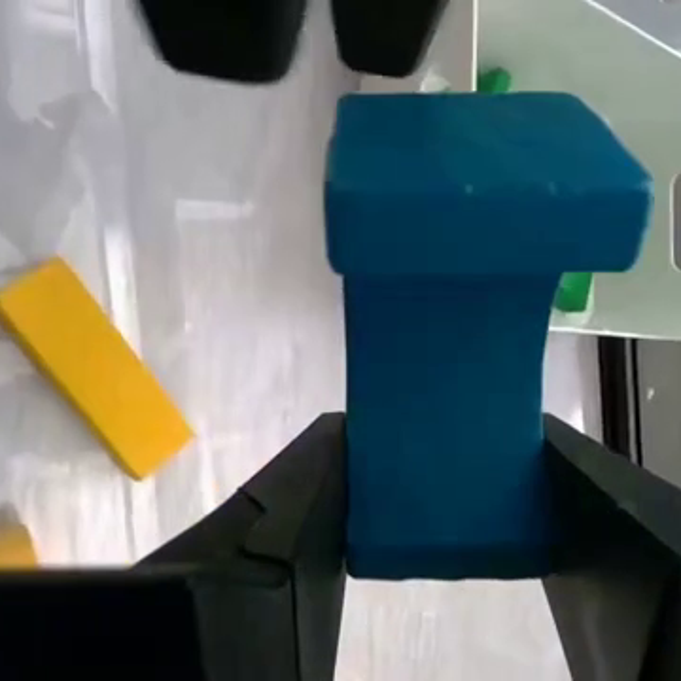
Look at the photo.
<question>When the yellow bar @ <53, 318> and the blue block @ <490, 197> are slid together sideways, which edge of the blue block @ <490, 197> makes contact, right or left?</question>
<answer>left</answer>
<question>To push the blue block @ <490, 197> away from the yellow bar, which side of the blue block @ <490, 197> does my hand go on, right or left, from the camera's view?</question>
<answer>left</answer>
<question>If the blue block @ <490, 197> gets picked up only if it is not closer to the camera than the yellow bar, does the blue block @ <490, 197> get picked up?</question>
<answer>no</answer>
<question>Pulled directly away from the camera, would the yellow bar lead the way ahead of the blue block @ <490, 197>?</question>
<answer>yes</answer>
